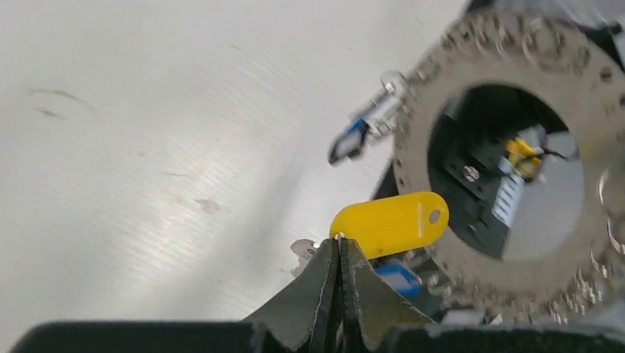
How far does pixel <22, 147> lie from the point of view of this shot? ~28.0 cm
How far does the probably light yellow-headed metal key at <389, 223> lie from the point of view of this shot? ~15.9 cm
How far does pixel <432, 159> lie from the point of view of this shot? ~41.8 cm
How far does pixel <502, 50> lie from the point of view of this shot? ~17.5 cm
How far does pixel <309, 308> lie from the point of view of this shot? ~8.4 cm
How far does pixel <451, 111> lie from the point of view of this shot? ~44.4 cm
